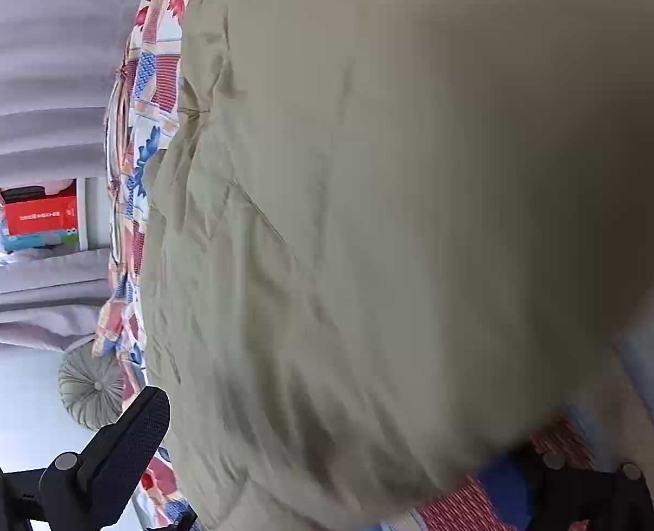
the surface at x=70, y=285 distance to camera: 98.9 cm.
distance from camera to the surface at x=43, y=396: 89.0 cm.
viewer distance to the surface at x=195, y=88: 18.4 cm.
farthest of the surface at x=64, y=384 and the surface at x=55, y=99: The surface at x=64, y=384.
